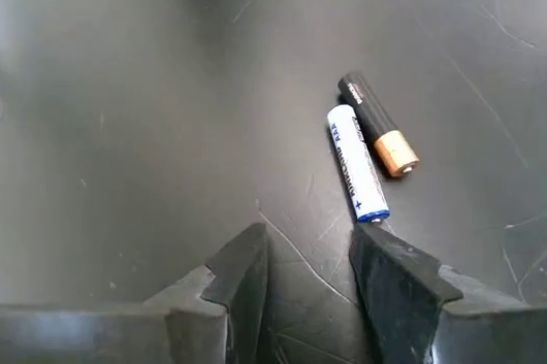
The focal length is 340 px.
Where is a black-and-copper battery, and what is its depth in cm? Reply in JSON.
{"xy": [383, 135], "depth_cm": 10.7}
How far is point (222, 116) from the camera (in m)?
0.12
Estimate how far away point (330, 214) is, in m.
0.11
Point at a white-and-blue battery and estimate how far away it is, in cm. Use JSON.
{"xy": [362, 184], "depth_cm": 10.1}
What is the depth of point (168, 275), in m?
0.10
